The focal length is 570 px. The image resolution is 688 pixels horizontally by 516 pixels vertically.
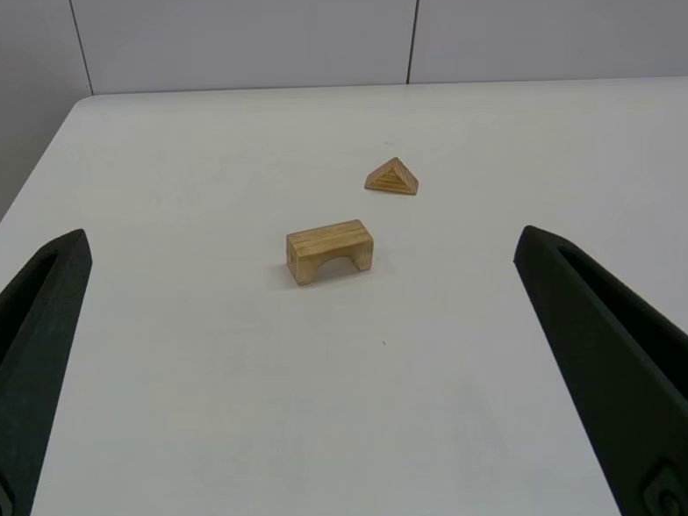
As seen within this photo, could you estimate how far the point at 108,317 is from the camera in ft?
1.282

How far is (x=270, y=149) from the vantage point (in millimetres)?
591

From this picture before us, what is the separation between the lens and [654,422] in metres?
0.088

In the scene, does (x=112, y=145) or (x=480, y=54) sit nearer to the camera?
(x=112, y=145)

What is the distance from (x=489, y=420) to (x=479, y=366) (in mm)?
42

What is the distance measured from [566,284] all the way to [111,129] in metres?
0.608

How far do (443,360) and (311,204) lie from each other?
0.657ft

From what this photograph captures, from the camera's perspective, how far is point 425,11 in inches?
26.58

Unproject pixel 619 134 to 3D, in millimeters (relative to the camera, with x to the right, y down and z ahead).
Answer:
(287, -130, 639)

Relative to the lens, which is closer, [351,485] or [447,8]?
[351,485]

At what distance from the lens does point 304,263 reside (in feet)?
1.360

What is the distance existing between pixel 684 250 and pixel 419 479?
1.021 feet

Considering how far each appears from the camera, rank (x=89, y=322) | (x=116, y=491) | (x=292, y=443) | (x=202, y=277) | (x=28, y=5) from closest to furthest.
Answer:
(x=116, y=491)
(x=292, y=443)
(x=89, y=322)
(x=202, y=277)
(x=28, y=5)

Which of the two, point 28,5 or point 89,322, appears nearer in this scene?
point 89,322

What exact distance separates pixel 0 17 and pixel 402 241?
54.0 cm

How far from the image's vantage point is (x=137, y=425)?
325 mm

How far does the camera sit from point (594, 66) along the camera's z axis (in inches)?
29.29

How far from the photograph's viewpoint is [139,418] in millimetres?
328

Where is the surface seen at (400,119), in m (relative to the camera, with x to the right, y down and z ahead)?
(0.061, -0.155, 0.654)

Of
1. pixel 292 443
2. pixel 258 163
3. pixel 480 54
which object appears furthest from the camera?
pixel 480 54

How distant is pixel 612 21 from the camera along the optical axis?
2.328 ft

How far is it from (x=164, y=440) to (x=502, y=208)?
349mm

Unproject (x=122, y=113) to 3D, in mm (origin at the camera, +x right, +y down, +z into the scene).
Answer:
(-265, -173, 650)
